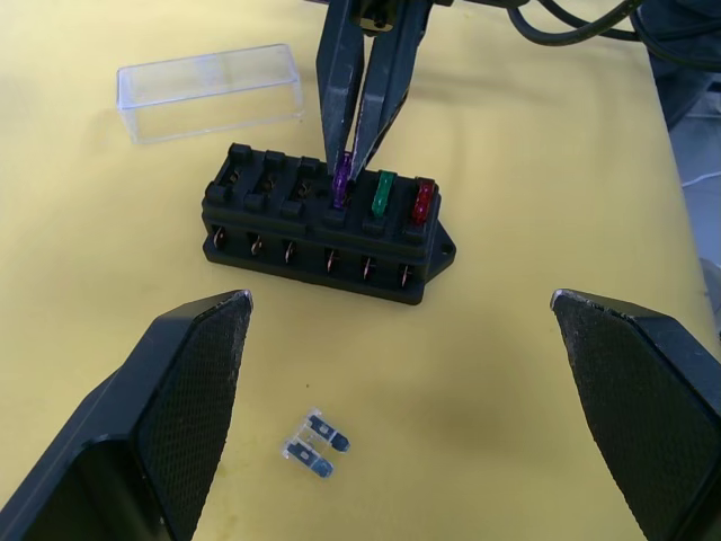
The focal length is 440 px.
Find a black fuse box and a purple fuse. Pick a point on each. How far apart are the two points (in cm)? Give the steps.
Black fuse box: pixel (272, 219), depth: about 17.3 cm
Purple fuse: pixel (344, 169), depth: about 17.4 cm
Gap in the image plane: about 3.4 cm
Depth gap = 17.4 - 17.3 = 0.1 cm
Total distance = sqrt(gap in the image plane^2 + depth gap^2) = sqrt(3.4^2 + 0.1^2) = 3.4 cm
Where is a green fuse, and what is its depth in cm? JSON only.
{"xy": [386, 177], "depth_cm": 17.2}
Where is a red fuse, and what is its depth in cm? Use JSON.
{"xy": [424, 197], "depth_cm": 16.8}
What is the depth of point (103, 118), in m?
0.247
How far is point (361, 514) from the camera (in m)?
0.135
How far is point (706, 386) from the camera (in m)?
0.061
